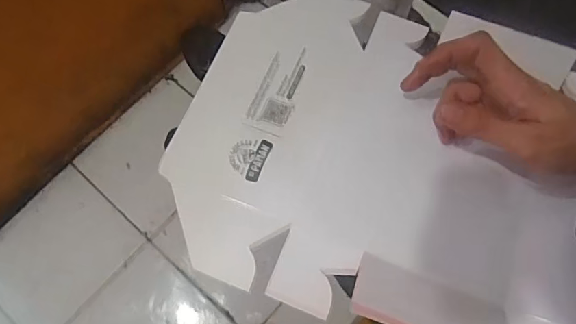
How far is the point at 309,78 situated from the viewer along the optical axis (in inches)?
15.88

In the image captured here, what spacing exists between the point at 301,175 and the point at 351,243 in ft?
0.22

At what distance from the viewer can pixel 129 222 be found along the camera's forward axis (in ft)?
3.26

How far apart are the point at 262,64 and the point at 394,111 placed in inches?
4.94

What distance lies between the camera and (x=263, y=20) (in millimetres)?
418

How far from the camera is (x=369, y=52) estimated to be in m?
0.42

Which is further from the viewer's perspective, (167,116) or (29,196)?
(167,116)

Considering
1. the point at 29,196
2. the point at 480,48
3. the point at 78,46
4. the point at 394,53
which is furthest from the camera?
the point at 29,196

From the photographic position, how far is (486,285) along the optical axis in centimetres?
33.7

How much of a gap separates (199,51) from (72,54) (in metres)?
0.23

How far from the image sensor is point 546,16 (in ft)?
4.04

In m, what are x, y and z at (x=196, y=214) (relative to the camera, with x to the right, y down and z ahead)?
(-0.073, 0.042, 0.359)

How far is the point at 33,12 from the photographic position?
2.341 ft

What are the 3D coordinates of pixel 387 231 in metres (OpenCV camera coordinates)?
(0.078, 0.054, 0.353)

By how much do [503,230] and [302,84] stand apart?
20.2 centimetres

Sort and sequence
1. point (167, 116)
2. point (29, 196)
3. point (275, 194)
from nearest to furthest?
point (275, 194)
point (29, 196)
point (167, 116)

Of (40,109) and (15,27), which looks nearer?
(15,27)

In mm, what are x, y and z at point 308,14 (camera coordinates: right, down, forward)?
(19, -140, 428)

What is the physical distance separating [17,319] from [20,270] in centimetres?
9.7

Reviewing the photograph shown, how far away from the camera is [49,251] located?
0.95 m

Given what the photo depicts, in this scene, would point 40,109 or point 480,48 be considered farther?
point 40,109

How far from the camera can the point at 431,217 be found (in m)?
0.36

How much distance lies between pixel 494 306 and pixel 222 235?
0.21 meters
